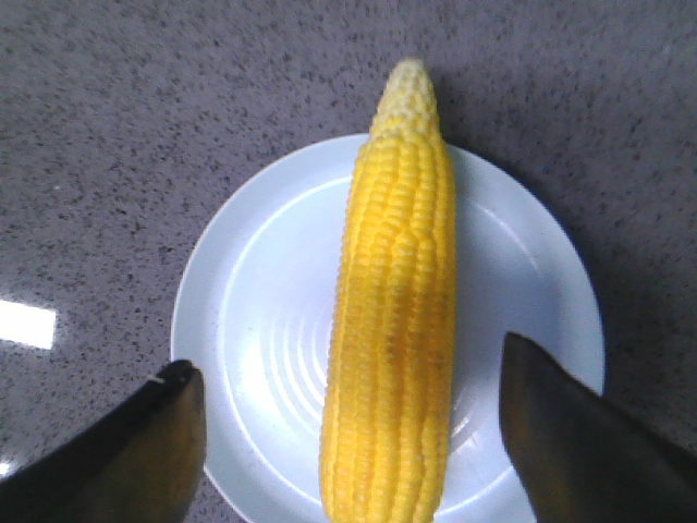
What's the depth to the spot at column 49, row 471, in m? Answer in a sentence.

The spot at column 49, row 471 lies at roughly 0.072 meters from the camera.

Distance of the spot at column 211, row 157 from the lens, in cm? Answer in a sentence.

In camera coordinates, the spot at column 211, row 157 has a depth of 27.2 centimeters.

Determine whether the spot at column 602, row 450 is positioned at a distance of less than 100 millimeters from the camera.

Yes

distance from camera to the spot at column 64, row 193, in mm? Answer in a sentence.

The estimated depth of the spot at column 64, row 193 from the camera is 290 millimeters.

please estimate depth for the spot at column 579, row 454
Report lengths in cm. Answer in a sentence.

Measured from the camera, the spot at column 579, row 454 is 7.5 centimeters away.

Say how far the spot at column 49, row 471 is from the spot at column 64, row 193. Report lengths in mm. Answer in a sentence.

Taking depth into account, the spot at column 49, row 471 and the spot at column 64, row 193 are 252 millimeters apart.

